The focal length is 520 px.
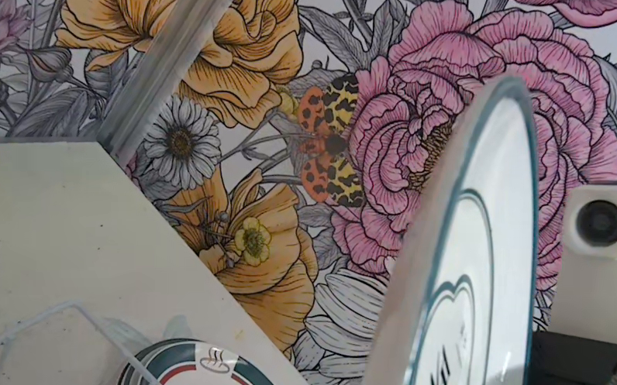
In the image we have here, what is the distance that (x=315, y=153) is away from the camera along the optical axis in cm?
70.3

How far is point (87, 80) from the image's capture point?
696 millimetres

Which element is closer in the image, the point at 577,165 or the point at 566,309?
the point at 566,309

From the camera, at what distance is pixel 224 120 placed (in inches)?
29.42

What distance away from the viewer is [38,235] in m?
0.542

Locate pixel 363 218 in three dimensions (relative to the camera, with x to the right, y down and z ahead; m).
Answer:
(0.073, 0.035, 0.685)

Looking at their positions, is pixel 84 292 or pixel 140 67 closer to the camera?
pixel 84 292

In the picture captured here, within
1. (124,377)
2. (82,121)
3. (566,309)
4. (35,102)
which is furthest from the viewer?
(82,121)

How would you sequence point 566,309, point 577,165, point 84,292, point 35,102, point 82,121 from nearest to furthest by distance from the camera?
point 566,309, point 84,292, point 577,165, point 35,102, point 82,121

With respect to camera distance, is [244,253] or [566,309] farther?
[244,253]

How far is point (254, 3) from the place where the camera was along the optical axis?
715 millimetres

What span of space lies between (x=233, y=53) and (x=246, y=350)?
14.36 inches

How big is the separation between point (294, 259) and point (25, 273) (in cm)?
33.4

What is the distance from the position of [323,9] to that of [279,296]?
357 millimetres

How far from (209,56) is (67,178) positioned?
0.786 ft

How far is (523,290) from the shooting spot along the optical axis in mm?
182

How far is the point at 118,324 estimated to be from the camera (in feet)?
1.715

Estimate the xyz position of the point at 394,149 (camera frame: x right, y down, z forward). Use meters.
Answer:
(0.108, -0.047, 0.663)

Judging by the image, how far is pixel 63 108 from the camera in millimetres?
702

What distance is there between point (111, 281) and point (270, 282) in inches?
9.52

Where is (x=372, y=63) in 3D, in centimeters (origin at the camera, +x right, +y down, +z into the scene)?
(8.0, -14.2, 66.4)

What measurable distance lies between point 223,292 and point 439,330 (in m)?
0.583

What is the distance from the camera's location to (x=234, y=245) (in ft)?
2.495
